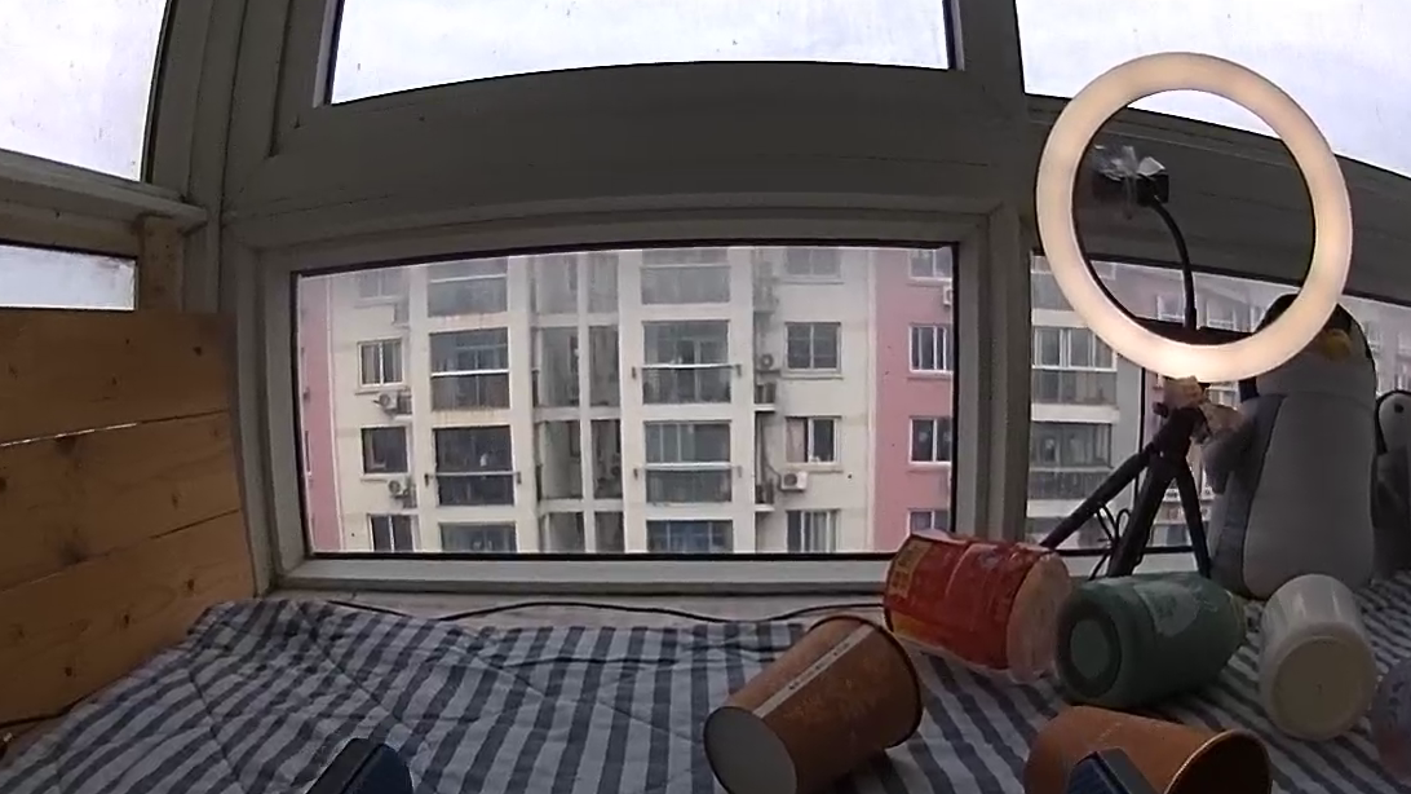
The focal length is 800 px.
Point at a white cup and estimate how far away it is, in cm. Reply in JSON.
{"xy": [1319, 676], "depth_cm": 33.8}
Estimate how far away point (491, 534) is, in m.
0.746
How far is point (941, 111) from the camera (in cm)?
60.6
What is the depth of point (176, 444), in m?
0.551
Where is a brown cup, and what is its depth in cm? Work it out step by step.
Location: (839, 700)
Edge pixels: (726, 789), (903, 648)
Apparent size = √((903 - 726)² + (789 - 648)²) = 226 px
True size ≈ 10.3 cm
Distance from the camera = focal length × true size / apparent size = 800 × 10.3 / 226 = 36.5 cm
